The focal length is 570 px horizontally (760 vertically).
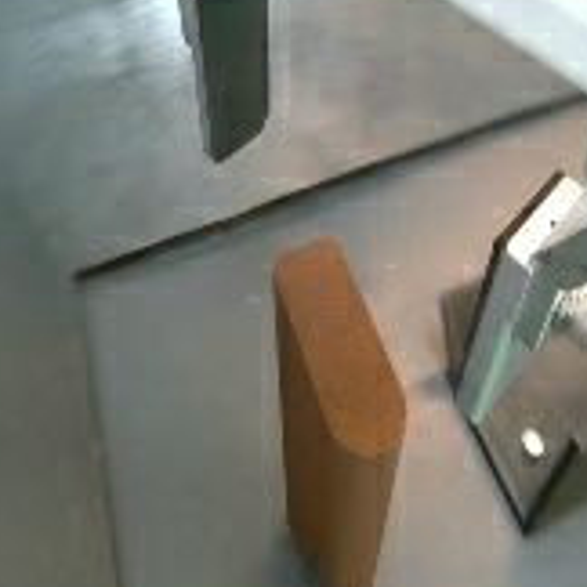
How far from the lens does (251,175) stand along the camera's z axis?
403mm

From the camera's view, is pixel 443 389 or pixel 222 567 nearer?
pixel 222 567

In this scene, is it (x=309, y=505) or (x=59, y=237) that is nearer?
(x=309, y=505)

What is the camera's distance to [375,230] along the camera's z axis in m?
0.407

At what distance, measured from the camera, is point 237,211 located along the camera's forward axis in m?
0.401

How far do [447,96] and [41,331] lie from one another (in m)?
0.310

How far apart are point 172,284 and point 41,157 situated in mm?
101

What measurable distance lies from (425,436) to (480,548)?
5.6 cm

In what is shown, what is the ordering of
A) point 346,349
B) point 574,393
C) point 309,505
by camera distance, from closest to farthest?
point 346,349 → point 309,505 → point 574,393

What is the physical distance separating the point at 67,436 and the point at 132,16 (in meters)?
0.209

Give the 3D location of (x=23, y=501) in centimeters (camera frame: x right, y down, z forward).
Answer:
(-12.8, 7.4, 26.5)

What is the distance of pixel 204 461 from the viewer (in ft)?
1.051

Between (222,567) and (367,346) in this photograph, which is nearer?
(367,346)

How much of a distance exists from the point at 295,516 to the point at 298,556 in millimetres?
27

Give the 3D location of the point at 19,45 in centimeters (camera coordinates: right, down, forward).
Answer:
(-17.2, -11.6, 36.9)

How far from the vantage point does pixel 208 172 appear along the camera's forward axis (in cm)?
39.6

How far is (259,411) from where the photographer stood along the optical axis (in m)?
0.336

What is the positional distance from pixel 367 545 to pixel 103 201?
26.5 cm

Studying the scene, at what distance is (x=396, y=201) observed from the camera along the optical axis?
16.56 inches

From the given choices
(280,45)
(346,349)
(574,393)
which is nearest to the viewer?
(346,349)

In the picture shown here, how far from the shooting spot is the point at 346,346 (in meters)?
0.172

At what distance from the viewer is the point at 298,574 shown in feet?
0.942

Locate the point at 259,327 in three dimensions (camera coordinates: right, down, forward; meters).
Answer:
(-0.022, 0.017, 0.366)
